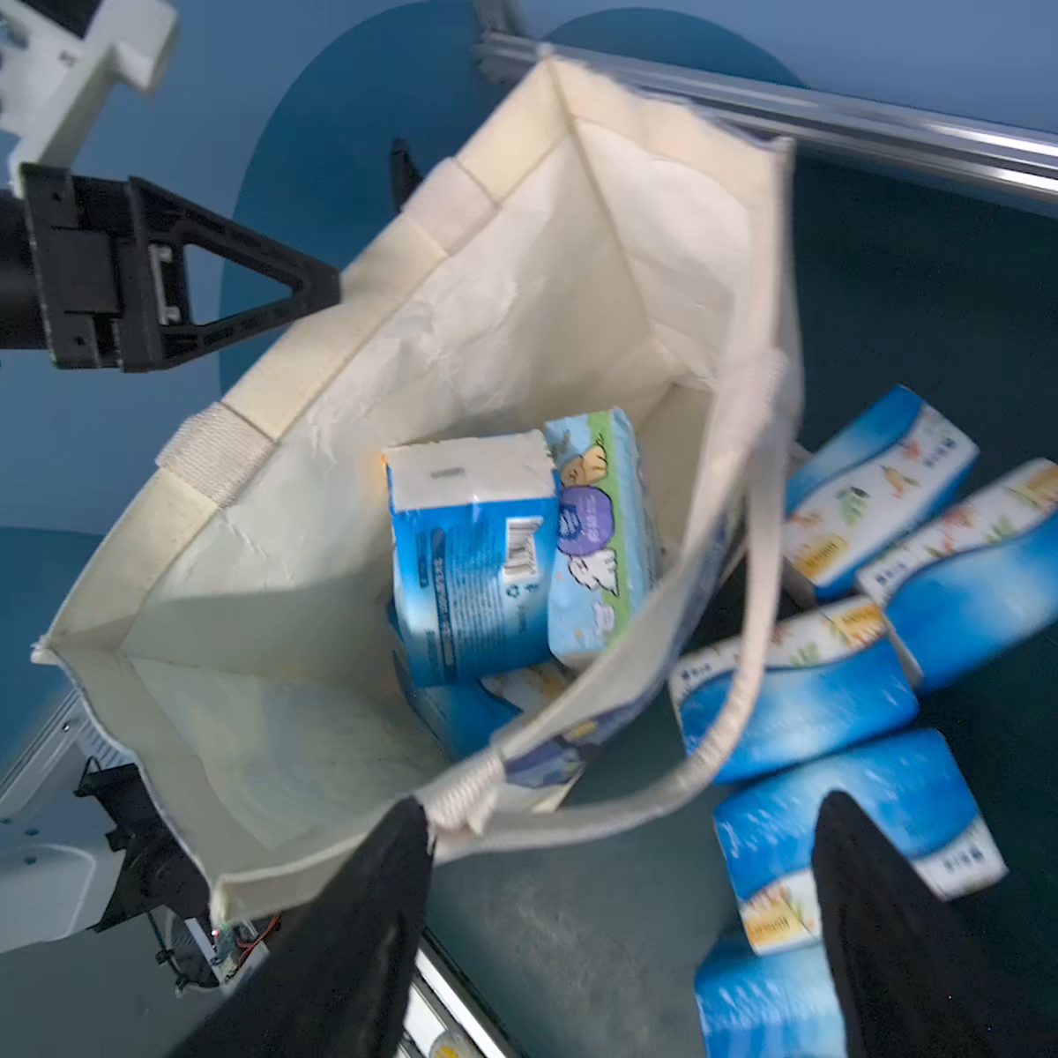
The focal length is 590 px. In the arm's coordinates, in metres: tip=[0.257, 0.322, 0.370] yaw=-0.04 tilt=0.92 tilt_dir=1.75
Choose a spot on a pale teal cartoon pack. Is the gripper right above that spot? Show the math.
Pale teal cartoon pack: pixel (599, 540)
Spot straight below the gripper: (741, 815)
Error right in the image ≈ -0.059 m
Error up in the image ≈ 0.130 m
Image right, in the arm's axes = (cos(yaw), sin(yaw)) = (cos(-0.04), sin(-0.04)) = (0.999, -0.040)
Image up, in the arm's axes = (-sin(yaw), cos(yaw)) = (0.040, 0.999)
Move = error right · image right + error up · image up = -0.059 · (0.999, -0.040) + 0.130 · (0.040, 0.999) = (-0.054, 0.132) m
Target = tip + move = (0.257, 0.322) + (-0.054, 0.132) = (0.203, 0.454) m
Length of the move = √((-0.054)² + 0.132²) = 0.143 m
Lined up (within 0.02 m)? 0.143 ≥ 0.02, so no
